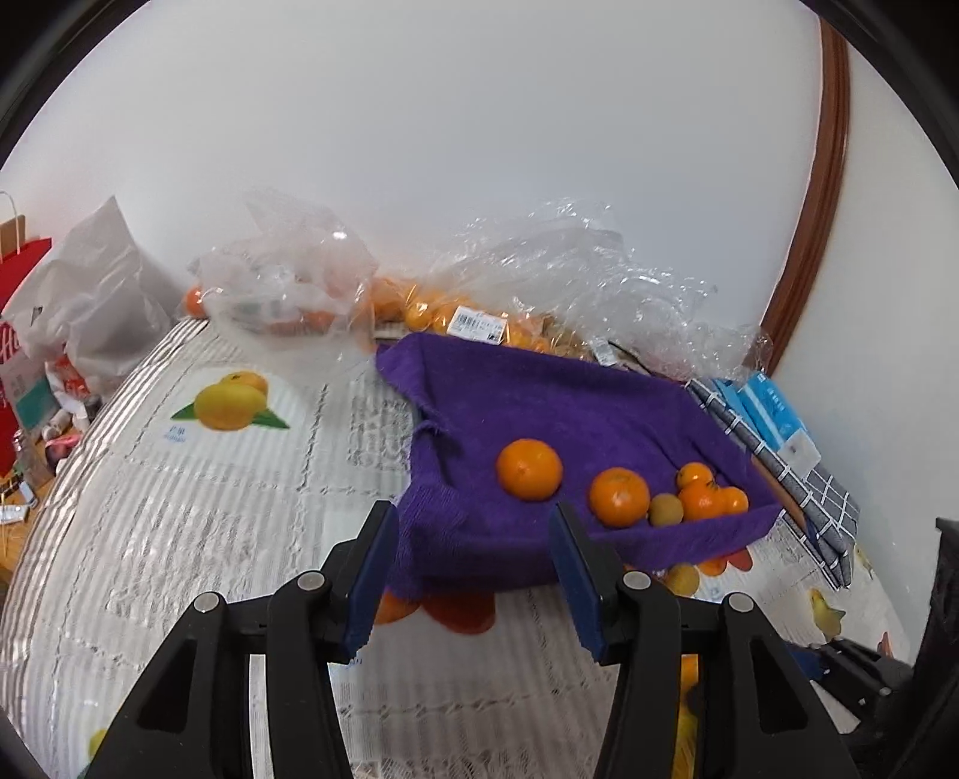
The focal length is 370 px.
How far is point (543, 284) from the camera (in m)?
0.437
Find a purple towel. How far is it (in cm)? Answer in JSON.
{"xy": [467, 534], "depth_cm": 15.6}
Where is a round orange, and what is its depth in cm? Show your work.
Pixel: (527, 466)
Edges: (496, 469), (562, 469)
Apparent span = 562 - 496 = 66 px
True span: about 4.1 cm
Depth = focal length * true span / apparent span = 370 * 4.1 / 66 = 23.0 cm
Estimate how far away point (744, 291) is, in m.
0.547
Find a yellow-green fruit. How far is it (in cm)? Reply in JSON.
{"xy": [221, 407], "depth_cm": 21.5}
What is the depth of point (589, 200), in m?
0.424
